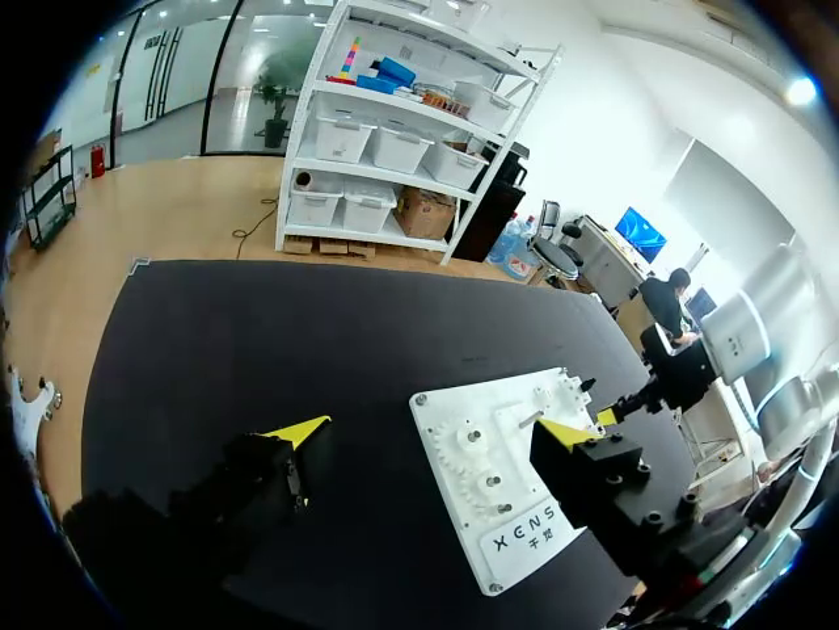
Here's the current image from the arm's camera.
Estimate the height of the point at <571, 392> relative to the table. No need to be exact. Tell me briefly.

It's 23 mm up.

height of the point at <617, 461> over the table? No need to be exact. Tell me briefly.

It's 221 mm up.

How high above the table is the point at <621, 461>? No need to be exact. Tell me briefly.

Its height is 221 mm.

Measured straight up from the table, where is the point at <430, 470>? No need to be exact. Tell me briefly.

It's 0 mm up.

